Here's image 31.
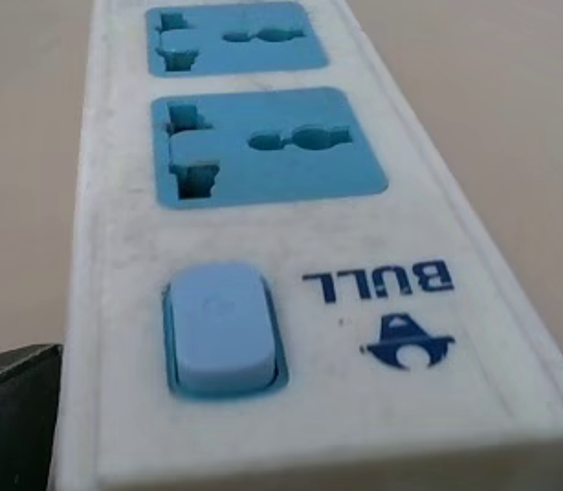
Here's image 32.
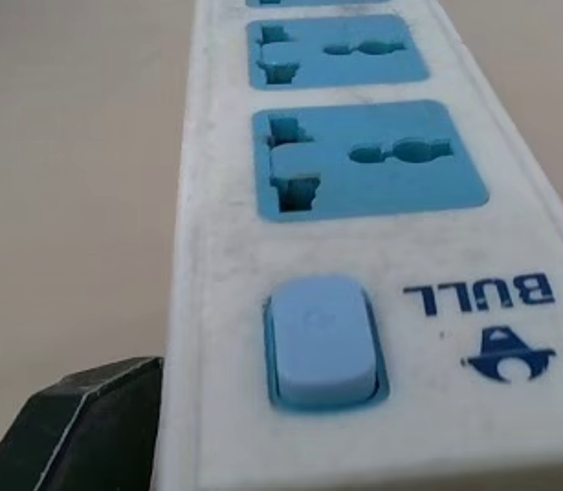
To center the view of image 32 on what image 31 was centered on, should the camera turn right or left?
Right
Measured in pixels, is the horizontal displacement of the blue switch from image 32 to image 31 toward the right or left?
Left
